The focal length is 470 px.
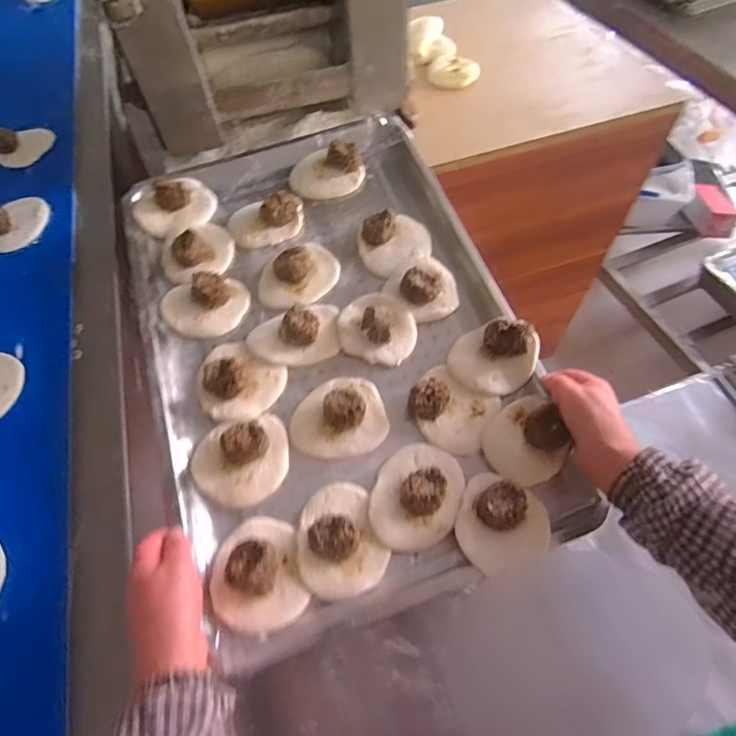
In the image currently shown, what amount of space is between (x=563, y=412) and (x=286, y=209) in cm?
40.3

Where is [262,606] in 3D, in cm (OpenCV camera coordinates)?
(-8.6, 19.3, 37.9)

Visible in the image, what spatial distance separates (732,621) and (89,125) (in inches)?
42.10

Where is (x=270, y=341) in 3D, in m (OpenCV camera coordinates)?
(-0.108, -0.029, 0.518)

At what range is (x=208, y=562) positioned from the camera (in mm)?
400

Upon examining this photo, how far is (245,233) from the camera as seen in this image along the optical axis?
592 millimetres

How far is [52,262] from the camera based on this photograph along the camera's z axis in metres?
0.65

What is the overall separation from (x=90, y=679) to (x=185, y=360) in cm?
29.6

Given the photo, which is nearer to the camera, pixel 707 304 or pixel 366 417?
pixel 366 417

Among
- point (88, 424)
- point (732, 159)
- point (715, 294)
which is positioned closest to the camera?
point (88, 424)

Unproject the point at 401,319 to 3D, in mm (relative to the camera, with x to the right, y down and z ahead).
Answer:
(38, -55, 527)

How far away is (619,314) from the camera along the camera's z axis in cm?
137.2

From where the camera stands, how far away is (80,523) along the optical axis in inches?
18.27

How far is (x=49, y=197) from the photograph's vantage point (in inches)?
28.14

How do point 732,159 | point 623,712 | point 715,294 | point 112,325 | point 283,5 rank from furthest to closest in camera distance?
point 732,159 > point 715,294 > point 283,5 > point 112,325 > point 623,712

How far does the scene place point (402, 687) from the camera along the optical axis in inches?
16.60

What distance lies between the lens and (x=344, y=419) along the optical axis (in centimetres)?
45.4

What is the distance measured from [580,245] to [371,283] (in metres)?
0.73

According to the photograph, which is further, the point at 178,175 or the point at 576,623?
the point at 178,175

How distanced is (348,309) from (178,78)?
41.4 centimetres

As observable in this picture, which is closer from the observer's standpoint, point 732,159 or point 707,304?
point 707,304

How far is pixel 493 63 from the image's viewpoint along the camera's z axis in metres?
1.06

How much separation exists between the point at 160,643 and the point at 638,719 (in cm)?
40.2
